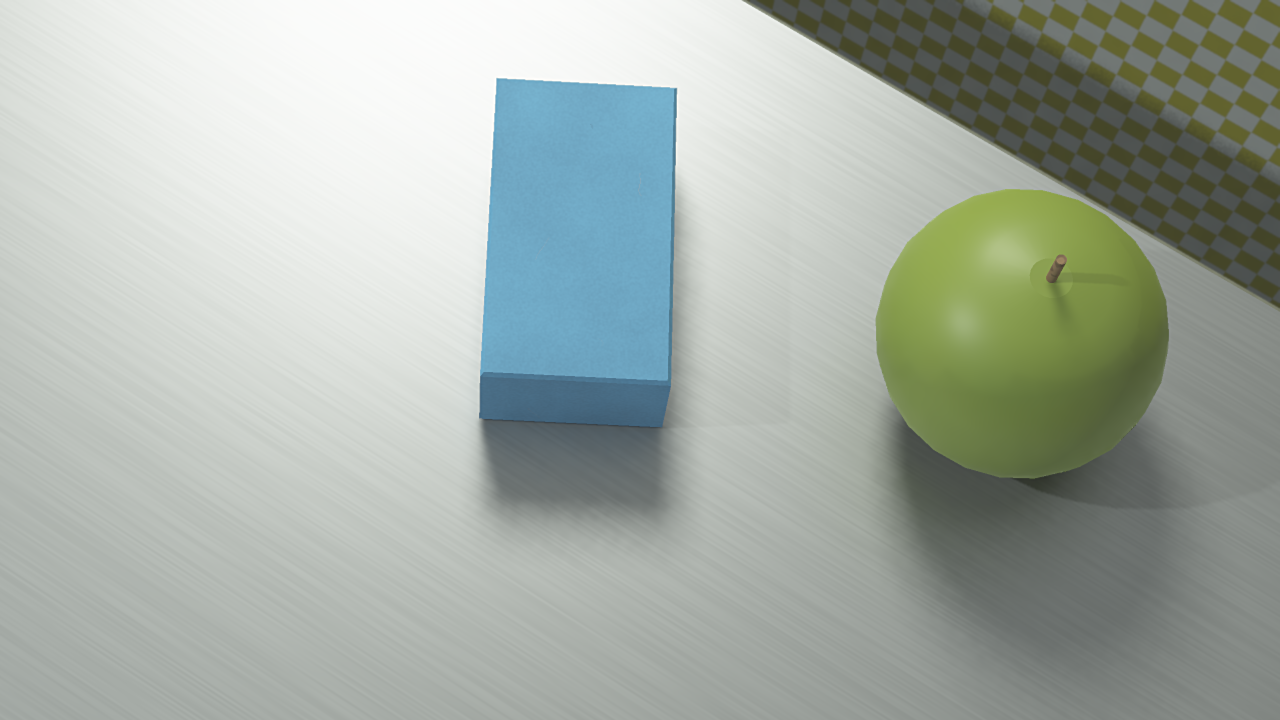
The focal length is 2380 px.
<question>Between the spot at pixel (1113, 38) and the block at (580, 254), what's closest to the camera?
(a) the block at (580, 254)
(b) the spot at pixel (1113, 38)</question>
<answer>(a) the block at (580, 254)</answer>
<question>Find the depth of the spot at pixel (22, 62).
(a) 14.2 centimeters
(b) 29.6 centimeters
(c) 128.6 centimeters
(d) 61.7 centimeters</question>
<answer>(d) 61.7 centimeters</answer>
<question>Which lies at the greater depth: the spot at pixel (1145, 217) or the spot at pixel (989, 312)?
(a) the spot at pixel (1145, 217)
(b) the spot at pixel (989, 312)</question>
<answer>(a) the spot at pixel (1145, 217)</answer>
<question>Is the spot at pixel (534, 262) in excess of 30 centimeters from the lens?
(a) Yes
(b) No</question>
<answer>(a) Yes</answer>
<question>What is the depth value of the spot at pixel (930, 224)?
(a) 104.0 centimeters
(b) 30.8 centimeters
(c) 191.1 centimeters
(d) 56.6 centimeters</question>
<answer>(d) 56.6 centimeters</answer>
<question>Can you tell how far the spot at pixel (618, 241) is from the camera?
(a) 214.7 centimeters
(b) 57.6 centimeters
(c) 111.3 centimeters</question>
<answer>(b) 57.6 centimeters</answer>
